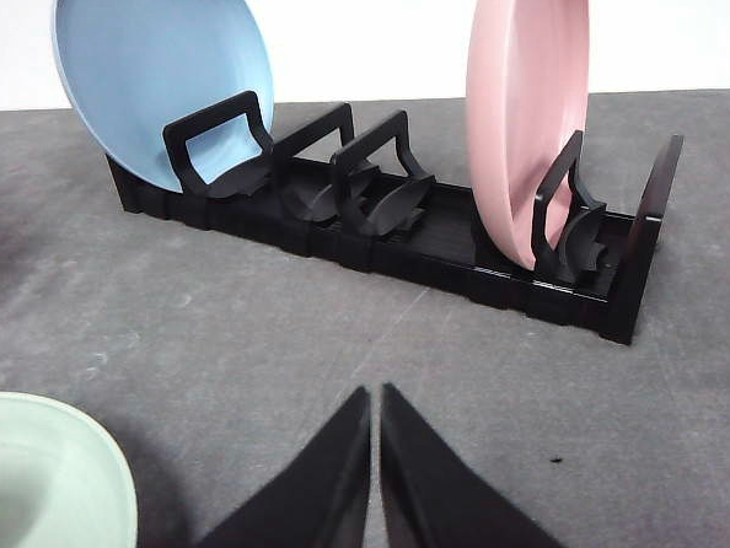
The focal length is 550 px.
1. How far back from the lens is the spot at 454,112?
~648 millimeters
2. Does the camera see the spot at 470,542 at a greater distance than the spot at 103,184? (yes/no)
no
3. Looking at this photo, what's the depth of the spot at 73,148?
~611 millimeters
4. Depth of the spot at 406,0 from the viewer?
~636 millimeters
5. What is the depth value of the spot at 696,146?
~528 millimeters
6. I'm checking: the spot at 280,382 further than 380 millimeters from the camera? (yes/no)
no
